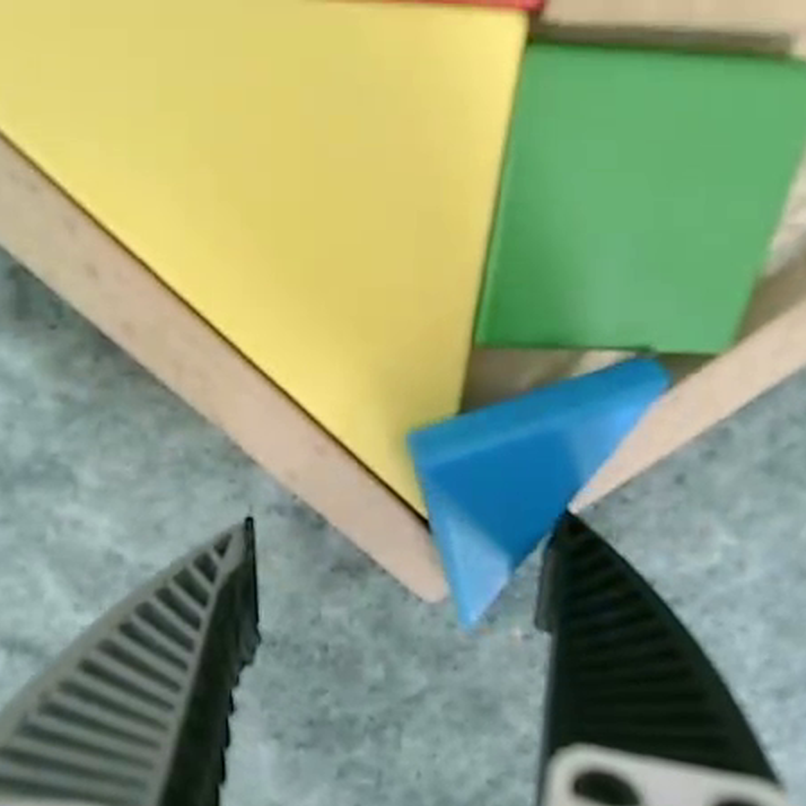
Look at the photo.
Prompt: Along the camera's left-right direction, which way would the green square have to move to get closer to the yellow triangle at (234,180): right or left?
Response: left

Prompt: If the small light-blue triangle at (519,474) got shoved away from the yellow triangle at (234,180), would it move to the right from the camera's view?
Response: yes

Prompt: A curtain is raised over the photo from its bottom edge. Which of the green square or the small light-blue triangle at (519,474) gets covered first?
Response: the small light-blue triangle

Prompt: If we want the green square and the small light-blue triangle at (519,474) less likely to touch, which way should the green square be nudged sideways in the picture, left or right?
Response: right

